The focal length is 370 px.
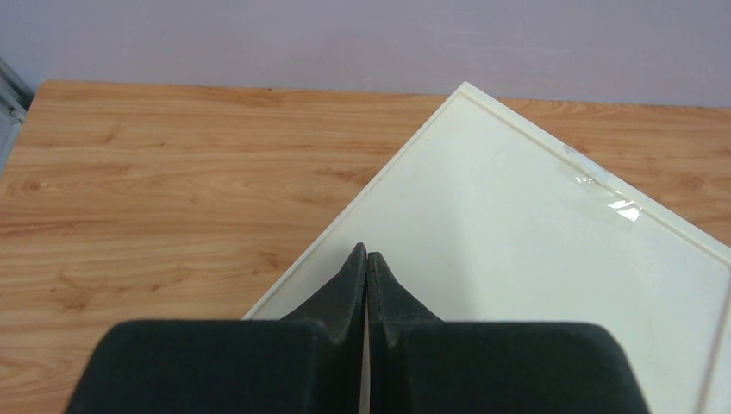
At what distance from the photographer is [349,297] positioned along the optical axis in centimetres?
9.4

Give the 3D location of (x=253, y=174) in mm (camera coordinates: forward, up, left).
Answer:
(434, 42, 138)

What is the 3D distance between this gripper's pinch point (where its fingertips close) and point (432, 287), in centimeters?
3.3

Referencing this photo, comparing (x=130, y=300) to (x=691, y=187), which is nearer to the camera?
(x=130, y=300)

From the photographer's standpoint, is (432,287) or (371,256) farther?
(432,287)

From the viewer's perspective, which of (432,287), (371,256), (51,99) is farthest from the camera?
(51,99)

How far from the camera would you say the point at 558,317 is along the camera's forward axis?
6.44 inches

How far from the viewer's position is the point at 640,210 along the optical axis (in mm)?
188

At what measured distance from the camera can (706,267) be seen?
178 mm

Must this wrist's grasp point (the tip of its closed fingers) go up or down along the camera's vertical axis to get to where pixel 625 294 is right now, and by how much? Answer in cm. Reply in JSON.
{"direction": "down", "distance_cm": 2.0}

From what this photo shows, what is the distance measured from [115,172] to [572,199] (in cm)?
45.0

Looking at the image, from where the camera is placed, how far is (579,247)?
6.95 inches

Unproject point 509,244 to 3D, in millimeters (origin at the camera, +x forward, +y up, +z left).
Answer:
(174, -16, -65)

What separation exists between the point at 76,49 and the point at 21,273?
0.254m

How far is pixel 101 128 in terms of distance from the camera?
43.4 cm

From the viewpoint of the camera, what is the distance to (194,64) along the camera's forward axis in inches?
17.70

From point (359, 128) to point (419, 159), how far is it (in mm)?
310

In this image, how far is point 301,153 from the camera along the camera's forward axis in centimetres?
45.4

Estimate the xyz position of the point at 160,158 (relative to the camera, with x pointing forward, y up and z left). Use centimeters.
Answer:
(42.7, 6.1, 24.4)

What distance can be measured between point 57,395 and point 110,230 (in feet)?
0.502

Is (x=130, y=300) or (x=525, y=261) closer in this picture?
(x=525, y=261)

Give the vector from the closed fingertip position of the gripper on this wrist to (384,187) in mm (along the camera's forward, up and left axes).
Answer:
(27, 30, -6)

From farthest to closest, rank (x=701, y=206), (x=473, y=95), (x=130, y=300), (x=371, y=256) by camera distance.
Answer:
(x=701, y=206)
(x=130, y=300)
(x=473, y=95)
(x=371, y=256)

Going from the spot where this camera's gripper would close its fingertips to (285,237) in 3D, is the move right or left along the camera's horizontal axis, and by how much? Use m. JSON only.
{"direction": "left", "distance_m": 0.093}

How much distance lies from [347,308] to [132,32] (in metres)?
0.467

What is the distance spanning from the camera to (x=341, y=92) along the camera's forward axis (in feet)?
1.654

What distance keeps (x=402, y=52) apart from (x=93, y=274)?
0.416 metres
